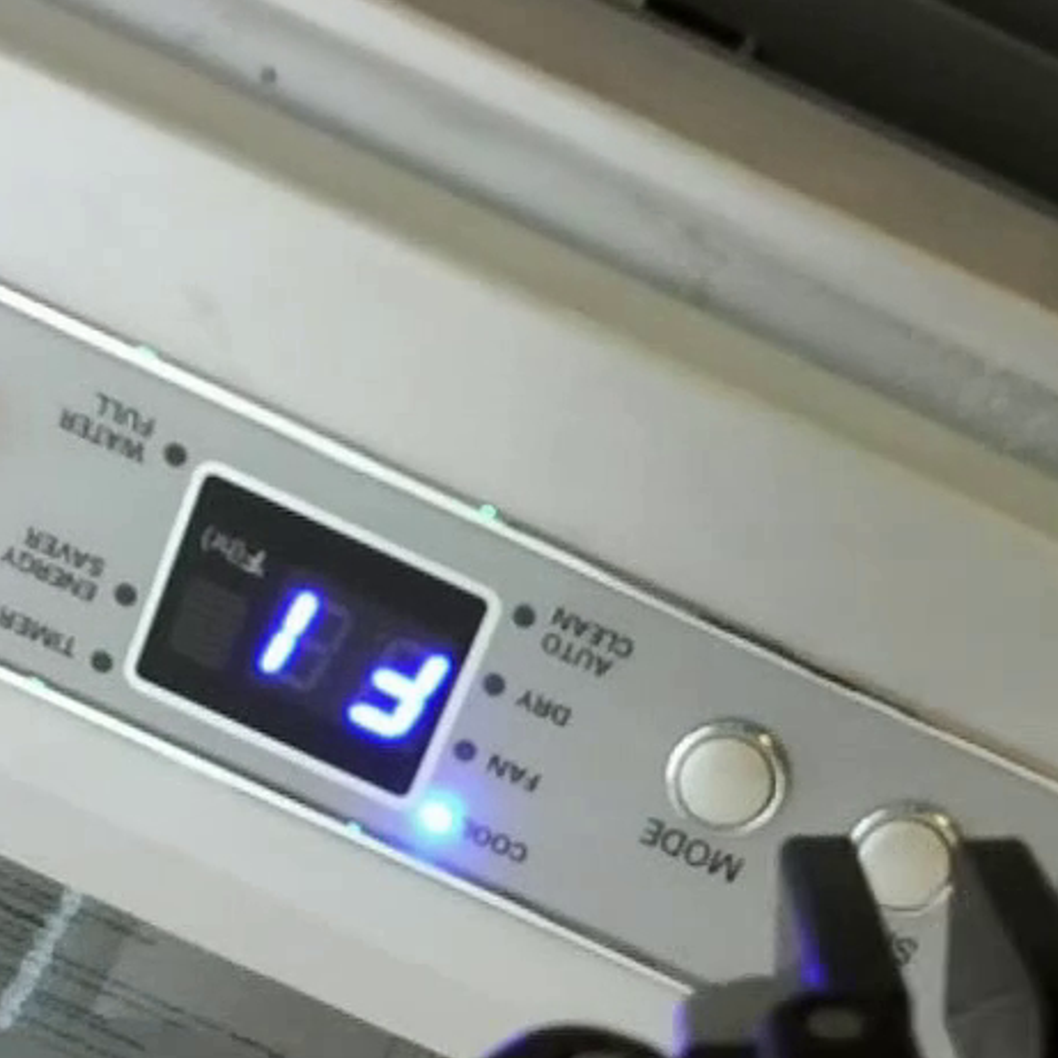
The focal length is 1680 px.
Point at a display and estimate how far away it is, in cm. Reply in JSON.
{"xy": [308, 636], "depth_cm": 22.1}
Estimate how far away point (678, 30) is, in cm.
23.6
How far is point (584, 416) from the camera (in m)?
0.209
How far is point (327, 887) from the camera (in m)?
0.231
